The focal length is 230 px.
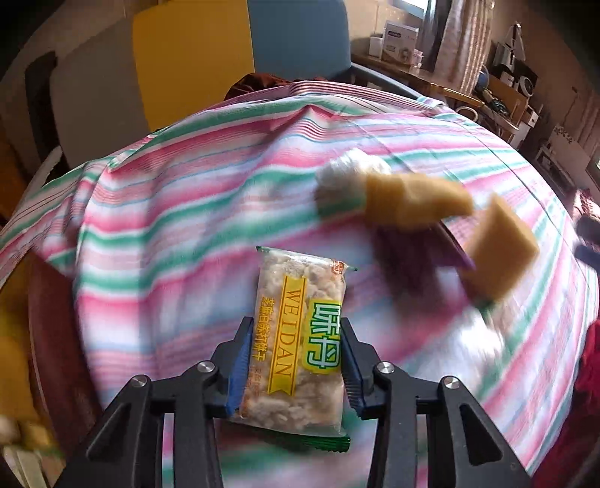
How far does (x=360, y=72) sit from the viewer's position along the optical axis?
604 millimetres

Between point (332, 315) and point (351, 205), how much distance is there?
0.11 metres

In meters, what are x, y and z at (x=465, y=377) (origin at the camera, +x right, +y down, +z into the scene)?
(0.115, 0.077, 0.109)

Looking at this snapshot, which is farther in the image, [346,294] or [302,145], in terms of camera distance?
[302,145]

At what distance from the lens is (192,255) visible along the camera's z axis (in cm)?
14.7

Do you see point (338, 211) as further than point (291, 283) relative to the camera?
Yes

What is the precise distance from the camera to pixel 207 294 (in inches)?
5.11

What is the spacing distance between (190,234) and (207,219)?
1.7cm

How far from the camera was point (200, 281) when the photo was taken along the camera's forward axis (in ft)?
0.44

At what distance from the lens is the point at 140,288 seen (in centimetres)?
14.2

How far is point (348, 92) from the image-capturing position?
0.954ft

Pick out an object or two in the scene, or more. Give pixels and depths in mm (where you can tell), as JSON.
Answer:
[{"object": "toy ice-cream cone", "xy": [405, 195], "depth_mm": 118}, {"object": "tan sponge block", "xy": [498, 251]}, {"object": "striped cloth", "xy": [188, 210], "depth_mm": 171}, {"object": "clear snack packet", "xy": [300, 338]}]

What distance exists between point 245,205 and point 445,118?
565mm

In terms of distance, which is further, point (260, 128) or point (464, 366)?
point (260, 128)

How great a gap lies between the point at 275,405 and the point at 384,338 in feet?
0.25

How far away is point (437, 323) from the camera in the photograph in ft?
0.43

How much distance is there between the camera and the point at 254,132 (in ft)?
0.76

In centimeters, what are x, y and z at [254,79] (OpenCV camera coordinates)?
(-9.1, -40.9, 39.3)
